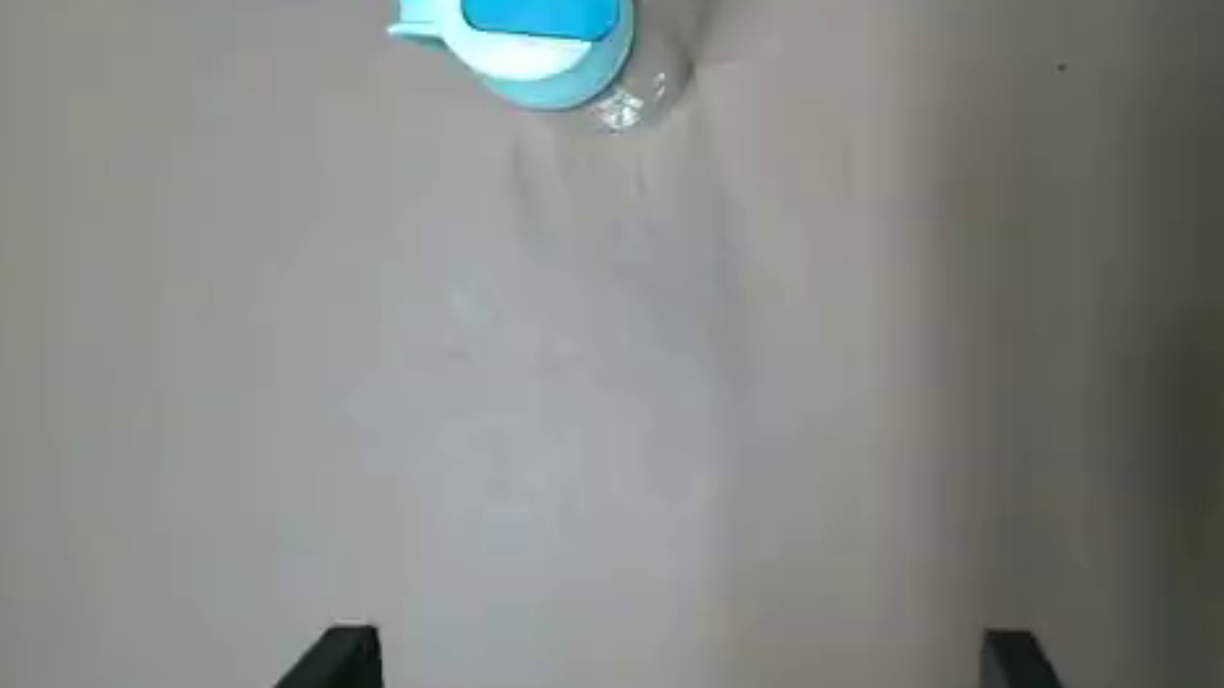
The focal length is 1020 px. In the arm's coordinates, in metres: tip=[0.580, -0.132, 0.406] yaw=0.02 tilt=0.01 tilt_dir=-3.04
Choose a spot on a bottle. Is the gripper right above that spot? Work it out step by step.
Bottle: pixel (532, 3)
Spot straight below the gripper: (748, 315)
Gap right in the picture ≈ -0.069 m
Gap up in the picture ≈ 0.133 m
Picture right, in the arm's axes = (cos(yaw), sin(yaw)) = (cos(0.02), sin(0.02)) = (1.000, 0.020)
Picture up, in the arm's axes = (-sin(yaw), cos(yaw)) = (-0.020, 1.000)
Move = gap right × picture right + gap up × picture up = -0.069 × (1.000, 0.020) + 0.133 × (-0.020, 1.000) = (-0.072, 0.132) m
Goal = tip + move = (0.580, -0.132) + (-0.072, 0.132) = (0.508, 0.000) m
Length of the move = √((-0.072)² + 0.132²) = 0.150 m
Lined up (within 0.02 m)? 0.150 ≥ 0.02, so no
